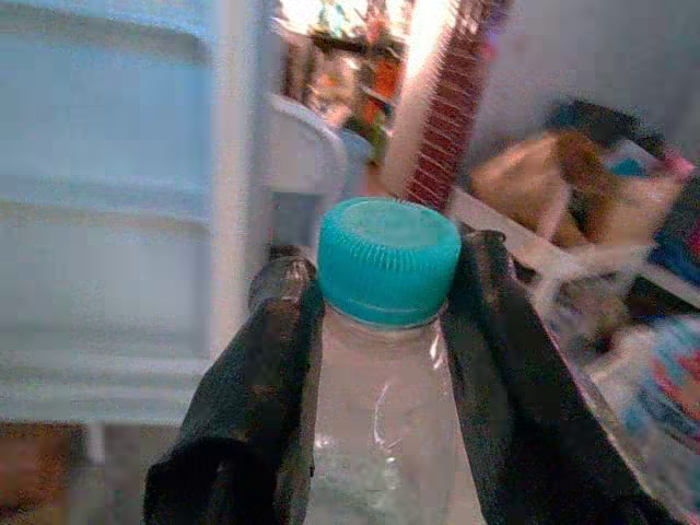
Q1. What width must the gripper clear to close on the teal cap located at (387,260), in centimetres? Round it. Just the number.
A1. 3

Q2. Tell me the distance from the camera to the teal cap located at (387,260). In centimetres, please. Round it. Just the number.
A2. 8

